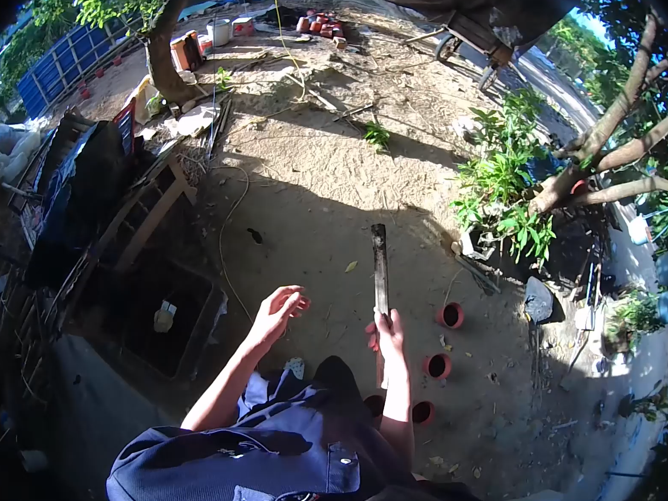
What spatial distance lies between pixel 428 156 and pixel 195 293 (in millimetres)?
1980

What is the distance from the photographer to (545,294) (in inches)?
63.58

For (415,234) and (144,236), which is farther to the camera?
(415,234)

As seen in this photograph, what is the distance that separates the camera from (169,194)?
1.235 metres

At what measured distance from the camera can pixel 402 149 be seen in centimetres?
206.8

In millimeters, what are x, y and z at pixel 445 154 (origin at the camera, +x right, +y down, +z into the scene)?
(929, -809, 1962)

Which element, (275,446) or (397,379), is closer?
(275,446)

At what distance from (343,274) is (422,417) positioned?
102.0 cm

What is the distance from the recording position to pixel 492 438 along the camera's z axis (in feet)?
4.109

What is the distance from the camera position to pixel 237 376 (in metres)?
0.420

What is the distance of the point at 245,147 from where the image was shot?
1834 millimetres

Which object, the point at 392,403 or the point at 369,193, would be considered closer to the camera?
the point at 392,403

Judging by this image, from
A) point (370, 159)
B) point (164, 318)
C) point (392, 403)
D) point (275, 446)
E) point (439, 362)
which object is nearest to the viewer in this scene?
point (275, 446)

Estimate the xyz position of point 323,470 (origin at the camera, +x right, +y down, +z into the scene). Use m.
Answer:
(-0.012, 0.230, 0.204)

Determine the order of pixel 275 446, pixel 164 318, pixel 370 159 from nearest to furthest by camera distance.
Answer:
pixel 275 446, pixel 164 318, pixel 370 159

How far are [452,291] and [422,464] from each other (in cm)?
119.8

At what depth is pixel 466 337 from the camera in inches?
60.28

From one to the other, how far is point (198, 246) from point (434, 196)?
1681 millimetres

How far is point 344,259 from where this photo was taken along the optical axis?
5.432ft

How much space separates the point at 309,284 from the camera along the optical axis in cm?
154.3

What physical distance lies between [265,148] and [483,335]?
2083 millimetres

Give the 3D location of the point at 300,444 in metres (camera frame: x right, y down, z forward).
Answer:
(-0.043, 0.249, 0.268)

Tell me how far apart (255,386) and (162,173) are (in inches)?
45.66
